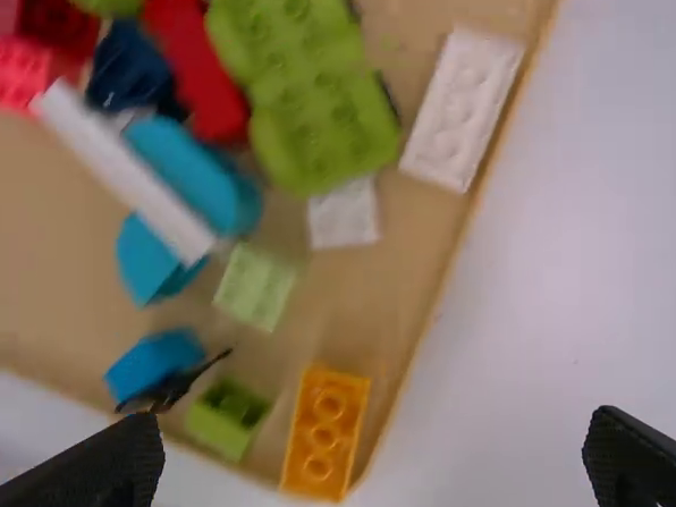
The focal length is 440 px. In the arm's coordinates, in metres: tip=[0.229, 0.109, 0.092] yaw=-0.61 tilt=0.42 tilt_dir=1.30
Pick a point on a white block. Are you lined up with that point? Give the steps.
White block: at (478, 65)
Going straight down, the gripper lands at: (411, 328)
Error right in the picture ~ 0.029 m
Error up in the picture ~ 0.118 m
Picture right, in the arm's axes = (cos(yaw), sin(yaw)) = (cos(-0.61), sin(-0.61)) = (0.820, -0.573)
Picture up, in the arm's axes = (-sin(yaw), cos(yaw)) = (0.573, 0.820)
Move = error right * picture right + error up * picture up = 0.029 * (0.820, -0.573) + 0.118 * (0.573, 0.820) = (0.091, 0.080) m
Target = tip + move = (0.229, 0.109) + (0.091, 0.080) = (0.320, 0.189) m
Distance to move = sqrt(0.091**2 + 0.080**2) = 0.121 m
Lined up (within 0.02 m)? 0.121 >= 0.02, so no
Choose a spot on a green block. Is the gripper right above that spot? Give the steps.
Green block: at (222, 419)
Going straight down, the gripper lands at: (411, 328)
Error right in the picture ~ -0.087 m
Error up in the picture ~ -0.041 m
Picture right, in the arm's axes = (cos(yaw), sin(yaw)) = (cos(-0.61), sin(-0.61)) = (0.820, -0.573)
Picture up, in the arm's axes = (-sin(yaw), cos(yaw)) = (0.573, 0.820)
Move = error right * picture right + error up * picture up = -0.087 * (0.820, -0.573) + (-0.041) * (0.573, 0.820) = (-0.095, 0.016) m
Target = tip + move = (0.229, 0.109) + (-0.095, 0.016) = (0.134, 0.125) m
Distance to move = sqrt((-0.095)**2 + 0.016**2) = 0.096 m
Lined up (within 0.02 m)? 0.096 >= 0.02, so no
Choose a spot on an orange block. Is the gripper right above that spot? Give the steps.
Orange block: at (331, 398)
Going straight down, the gripper lands at: (411, 328)
Error right in the picture ~ -0.036 m
Error up in the picture ~ -0.032 m
Picture right, in the arm's axes = (cos(yaw), sin(yaw)) = (cos(-0.61), sin(-0.61)) = (0.820, -0.573)
Picture up, in the arm's axes = (-sin(yaw), cos(yaw)) = (0.573, 0.820)
Move = error right * picture right + error up * picture up = -0.036 * (0.820, -0.573) + (-0.032) * (0.573, 0.820) = (-0.048, -0.006) m
Target = tip + move = (0.229, 0.109) + (-0.048, -0.006) = (0.181, 0.103) m
Distance to move = sqrt((-0.048)**2 + (-0.006)**2) = 0.048 m
Lined up (within 0.02 m)? 0.048 >= 0.02, so no
